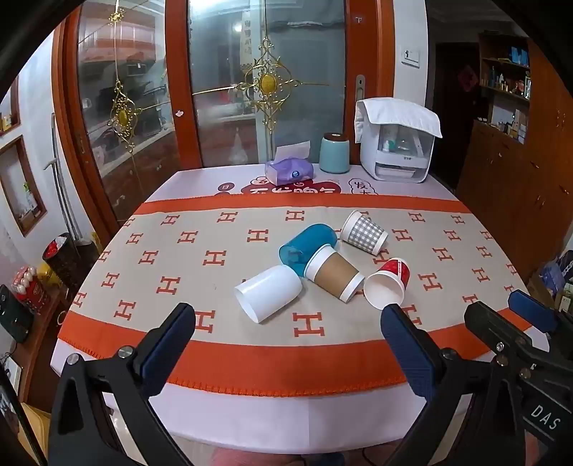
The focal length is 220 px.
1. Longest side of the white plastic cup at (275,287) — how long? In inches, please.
4.1 inches
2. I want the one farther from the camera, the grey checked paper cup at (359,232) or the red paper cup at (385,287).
The grey checked paper cup
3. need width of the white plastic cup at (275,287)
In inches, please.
2.4 inches
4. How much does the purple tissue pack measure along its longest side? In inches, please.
6.2 inches
